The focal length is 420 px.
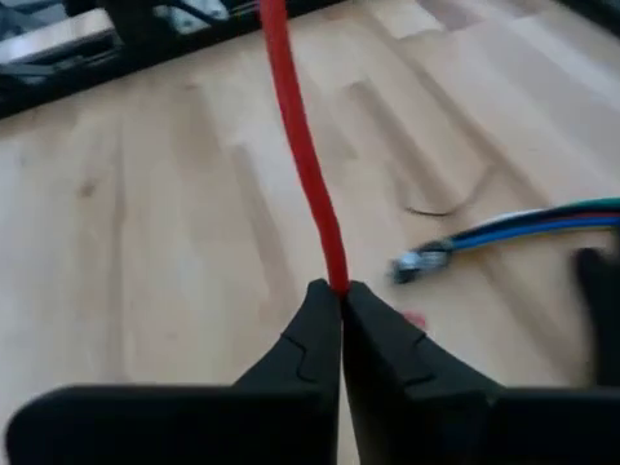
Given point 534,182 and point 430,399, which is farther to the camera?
point 534,182

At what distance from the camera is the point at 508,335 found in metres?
0.215

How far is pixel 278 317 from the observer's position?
0.241 m

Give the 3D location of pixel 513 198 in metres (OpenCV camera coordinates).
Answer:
(0.126, -0.021, 0.262)

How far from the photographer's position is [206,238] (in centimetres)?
28.4

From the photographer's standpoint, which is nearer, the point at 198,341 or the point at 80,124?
the point at 198,341

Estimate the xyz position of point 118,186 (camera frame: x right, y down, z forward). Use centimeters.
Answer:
(-15.3, -3.7, 32.9)

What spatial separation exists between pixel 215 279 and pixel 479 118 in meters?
0.220

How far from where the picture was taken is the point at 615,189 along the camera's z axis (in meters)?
0.253

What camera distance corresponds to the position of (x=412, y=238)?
0.257m

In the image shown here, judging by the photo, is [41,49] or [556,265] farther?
[41,49]

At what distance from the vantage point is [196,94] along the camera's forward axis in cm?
38.3

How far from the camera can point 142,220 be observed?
303 mm

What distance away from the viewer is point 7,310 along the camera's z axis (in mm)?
276

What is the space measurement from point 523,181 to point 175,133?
272 mm

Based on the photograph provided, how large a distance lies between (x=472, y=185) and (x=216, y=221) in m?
0.173

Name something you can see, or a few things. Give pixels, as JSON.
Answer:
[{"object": "red cord", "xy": [335, 274]}]

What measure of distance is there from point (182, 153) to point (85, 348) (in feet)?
0.541
